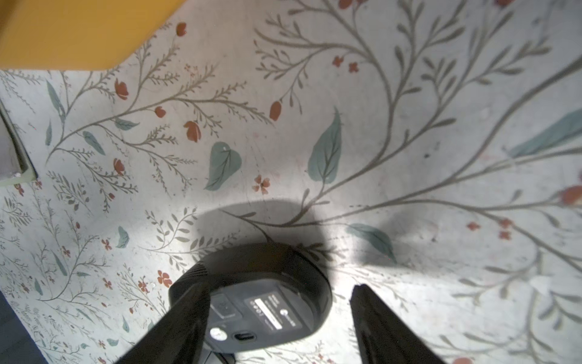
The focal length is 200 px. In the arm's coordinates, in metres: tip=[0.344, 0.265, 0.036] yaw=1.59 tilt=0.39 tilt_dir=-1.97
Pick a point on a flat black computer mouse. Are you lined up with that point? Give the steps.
Flat black computer mouse: pixel (261, 302)
Spot straight below the gripper: (286, 287)
Gap right in the image ~ -0.012 m
Gap up in the image ~ -0.012 m
Image right, in the arm's axes = (cos(yaw), sin(yaw)) = (cos(1.59), sin(1.59)) = (-0.019, 1.000)
Image up, in the arm's axes = (-sin(yaw), cos(yaw)) = (-1.000, -0.019)
Move = gap right * image right + gap up * image up = -0.012 * (-0.019, 1.000) + (-0.012) * (-1.000, -0.019) = (0.012, -0.012) m
New position = tip + move = (0.344, 0.265) + (0.012, -0.012) = (0.356, 0.253) m
Distance to move = sqrt(0.012**2 + (-0.012)**2) = 0.017 m
Lined up (within 0.02 m)? 0.017 < 0.02, so yes
